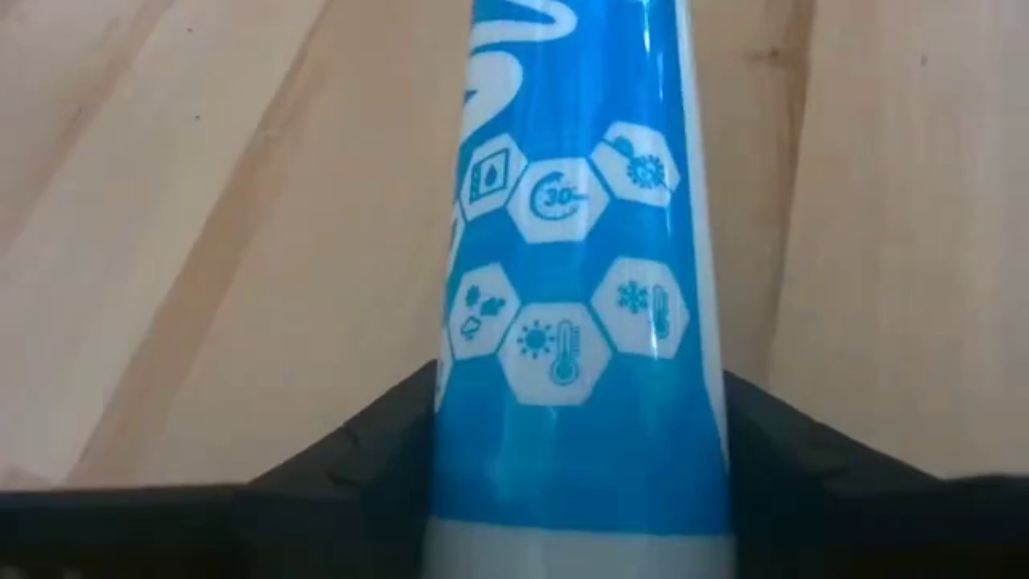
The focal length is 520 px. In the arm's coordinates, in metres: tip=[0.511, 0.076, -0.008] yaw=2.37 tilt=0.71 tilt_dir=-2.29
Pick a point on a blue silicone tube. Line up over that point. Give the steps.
Blue silicone tube: at (581, 473)
Where the gripper would land: (560, 381)
Error right in the image ≈ 0.000 m
Error up in the image ≈ -0.019 m
Image right, in the arm's axes = (cos(yaw), sin(yaw)) = (cos(2.37), sin(2.37)) = (-0.717, 0.697)
Image up, in the arm's axes = (-sin(yaw), cos(yaw)) = (-0.697, -0.717)
Move = error right × image right + error up × image up = 0.000 × (-0.717, 0.697) + (-0.019) × (-0.697, -0.717) = (0.013, 0.014) m
Goal = tip + move = (0.511, 0.076) + (0.013, 0.014) = (0.524, 0.090) m
Distance to move = √(0.013² + 0.014²) = 0.019 m
Lined up to begin with (within 0.02 m)? 0.019 < 0.02, so yes
